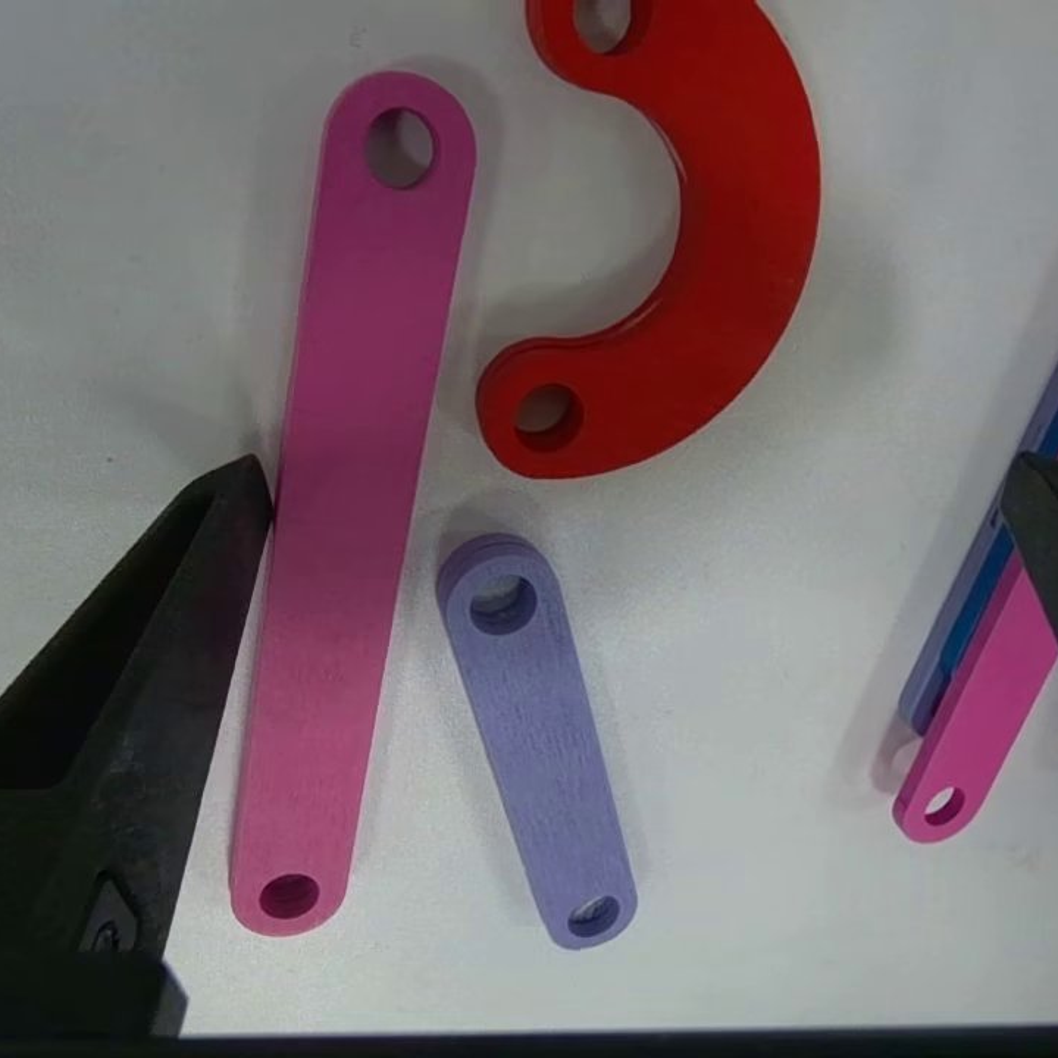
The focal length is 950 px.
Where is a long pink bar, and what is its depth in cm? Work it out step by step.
Position in the image: (387, 232)
Edges: (276, 494), (410, 515)
Apparent span = sqrt((410 - 276)^2 + (515 - 494)^2) = 136 px
Actual span ≈ 1.7 cm
Depth = focal length * actual span / apparent span = 950 * 1.7 / 136 = 11.9 cm
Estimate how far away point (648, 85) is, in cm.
11.7
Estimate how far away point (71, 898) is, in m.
0.070
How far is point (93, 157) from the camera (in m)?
0.106
